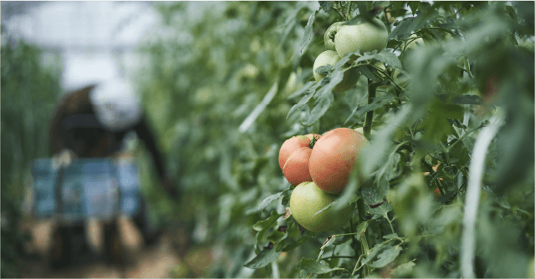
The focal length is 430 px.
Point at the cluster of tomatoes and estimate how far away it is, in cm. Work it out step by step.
Pixel: (320, 175)
Edges: (309, 230), (328, 131)
Span in pixels = √((328 − 309)² + (230 − 131)²) = 101 px
Actual span ≈ 12.6 cm
Depth = focal length × actual span / span in pixels = 430 × 12.6 / 101 = 53.6 cm
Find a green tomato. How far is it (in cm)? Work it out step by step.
Pixel: (313, 204)
Edges: (292, 195), (344, 223)
Span in pixels = √((344 − 292)² + (223 − 195)²) = 59 px
Actual span ≈ 7.5 cm
Depth = focal length × actual span / span in pixels = 430 × 7.5 / 59 = 54.7 cm
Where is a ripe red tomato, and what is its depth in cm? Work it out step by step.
Pixel: (335, 159)
Edges: (320, 188), (349, 129)
Span in pixels = √((349 − 320)² + (188 − 129)²) = 66 px
Actual span ≈ 7.9 cm
Depth = focal length × actual span / span in pixels = 430 × 7.9 / 66 = 51.5 cm
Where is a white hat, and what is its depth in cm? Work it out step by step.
Pixel: (115, 104)
Edges: (100, 83), (131, 127)
Span in pixels = √((131 − 100)² + (127 − 83)²) = 54 px
Actual span ≈ 26.0 cm
Depth = focal length × actual span / span in pixels = 430 × 26.0 / 54 = 207.0 cm
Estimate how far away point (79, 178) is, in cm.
192.3
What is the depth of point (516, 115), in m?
0.378
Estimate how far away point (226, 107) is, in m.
1.457
